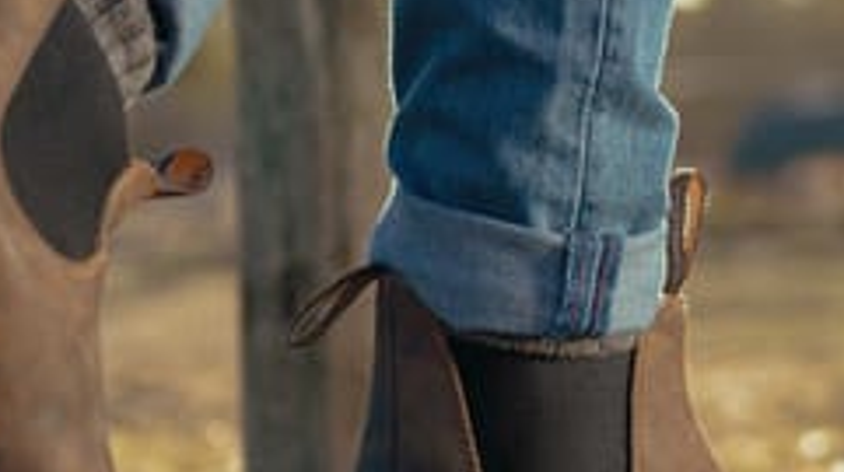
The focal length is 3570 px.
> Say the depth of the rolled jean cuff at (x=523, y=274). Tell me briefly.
1237 mm from the camera.
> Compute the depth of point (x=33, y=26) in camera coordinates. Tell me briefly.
It's about 1155 mm away.
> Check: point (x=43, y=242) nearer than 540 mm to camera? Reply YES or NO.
NO
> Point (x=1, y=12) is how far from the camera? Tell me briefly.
About 1144 mm from the camera.
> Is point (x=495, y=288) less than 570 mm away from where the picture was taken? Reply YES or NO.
NO
